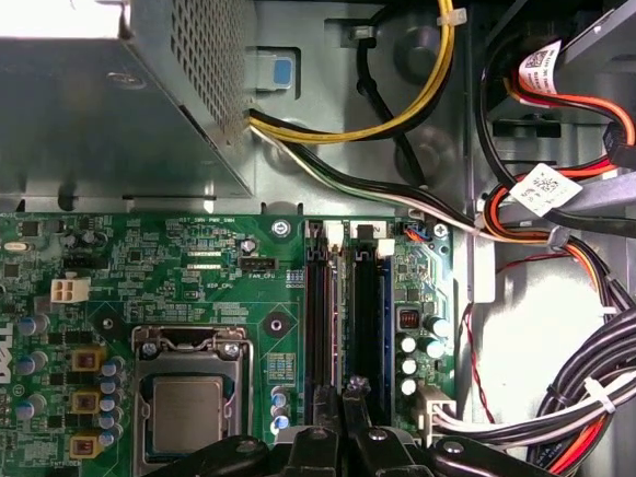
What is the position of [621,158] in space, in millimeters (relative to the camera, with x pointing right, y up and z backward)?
(89, 24, -127)

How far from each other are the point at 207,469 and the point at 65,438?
0.142m

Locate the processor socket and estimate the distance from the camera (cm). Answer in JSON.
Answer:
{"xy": [188, 406], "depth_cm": 18.6}

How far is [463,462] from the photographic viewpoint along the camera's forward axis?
0.296 ft

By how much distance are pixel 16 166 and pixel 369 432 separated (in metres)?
0.135

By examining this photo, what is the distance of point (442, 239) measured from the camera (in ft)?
0.653

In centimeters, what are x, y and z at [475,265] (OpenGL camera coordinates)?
(7.4, -1.3, -20.4)

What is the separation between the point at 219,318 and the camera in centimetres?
19.4

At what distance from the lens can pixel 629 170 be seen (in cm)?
13.3

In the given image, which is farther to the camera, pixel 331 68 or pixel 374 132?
pixel 331 68

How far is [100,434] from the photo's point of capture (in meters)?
0.187

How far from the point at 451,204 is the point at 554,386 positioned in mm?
91

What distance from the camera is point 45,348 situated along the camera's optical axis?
0.623 ft

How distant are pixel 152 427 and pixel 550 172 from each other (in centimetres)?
18.1

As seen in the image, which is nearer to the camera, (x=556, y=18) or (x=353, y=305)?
(x=556, y=18)

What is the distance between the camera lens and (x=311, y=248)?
0.639 ft

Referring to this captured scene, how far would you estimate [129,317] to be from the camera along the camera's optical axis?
0.192 metres

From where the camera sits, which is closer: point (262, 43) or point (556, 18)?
point (556, 18)
